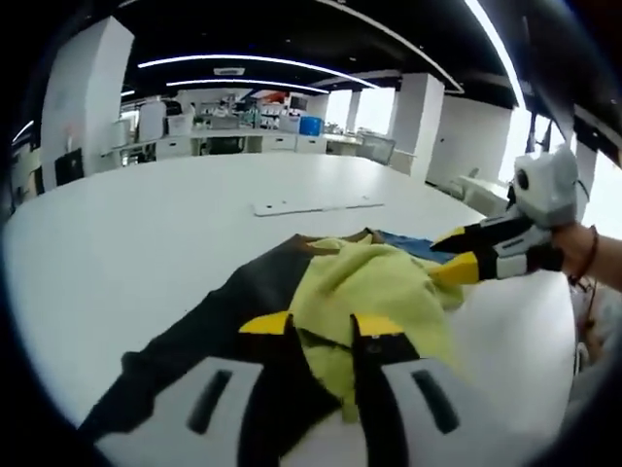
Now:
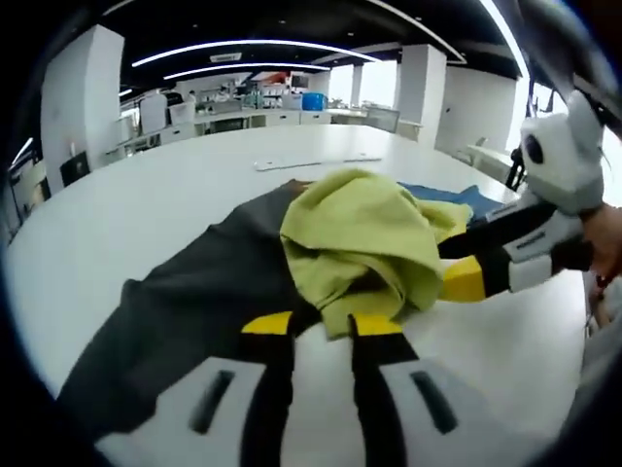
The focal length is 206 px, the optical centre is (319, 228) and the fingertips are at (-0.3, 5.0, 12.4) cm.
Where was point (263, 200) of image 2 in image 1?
[267, 261]
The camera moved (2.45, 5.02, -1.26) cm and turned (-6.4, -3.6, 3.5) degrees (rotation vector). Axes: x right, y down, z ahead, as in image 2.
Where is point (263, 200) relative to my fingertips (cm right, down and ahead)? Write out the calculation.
Match in image 1: (267, 261)
Lens distortion: small
With the camera's turn undone = (267, 261) rotated by (6.4, 3.6, -3.5) degrees = (282, 240)
Parallax in y = 240 - 200 = 40 px
Pixels from centre = 240 - 228 = 12 px
Depth = (focal length × move down - pixels from centre × move ahead) / parallax = (206 × 5.02 - 12 × (-1.26)) / 40 = (1034.12 - (-15.12)) / 40 = 1049.24 / 40 = 26.2 cm
Right of the camera ≈ -7.3 cm
Down from the camera ≈ -3.7 cm
From the fingertips = (right, down, depth) - fingertips = (-7.3, -3.7, 26.2) - (-0.3, 5.0, 12.4) = (-7.0, -8.7, 13.8) cm
Between the fingers? no
